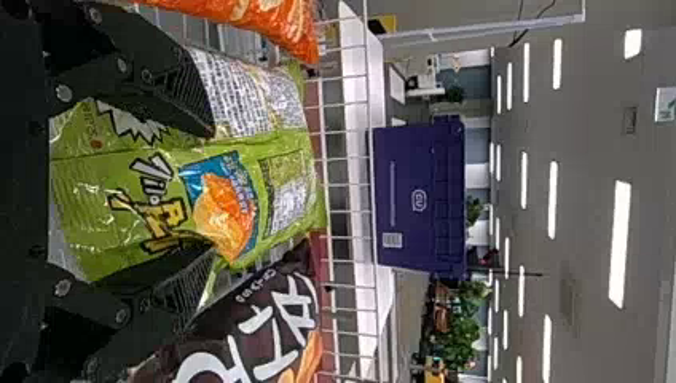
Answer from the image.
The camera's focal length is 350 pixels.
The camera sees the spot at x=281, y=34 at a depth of 268 millimetres.
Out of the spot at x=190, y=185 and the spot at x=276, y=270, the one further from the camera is the spot at x=276, y=270.
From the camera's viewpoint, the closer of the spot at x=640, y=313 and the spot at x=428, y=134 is the spot at x=428, y=134.
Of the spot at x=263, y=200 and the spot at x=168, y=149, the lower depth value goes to the spot at x=168, y=149.
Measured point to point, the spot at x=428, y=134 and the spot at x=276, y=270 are 922 millimetres apart.
